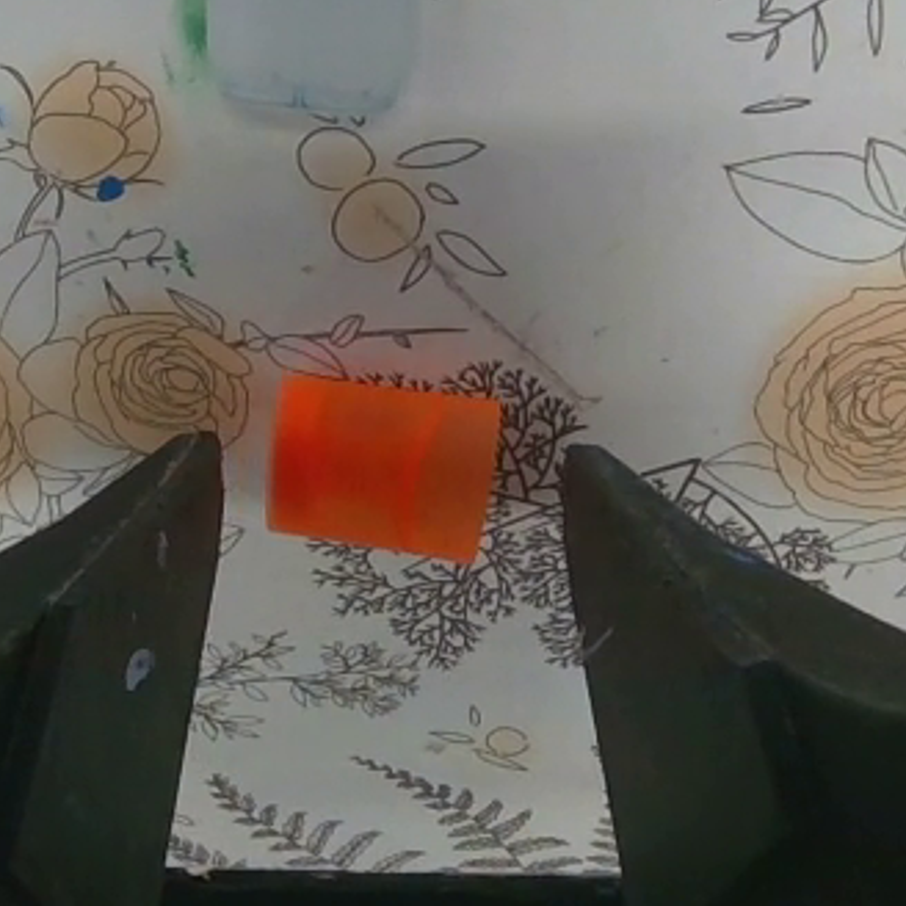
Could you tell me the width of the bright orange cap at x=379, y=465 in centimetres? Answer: About 3.0 cm
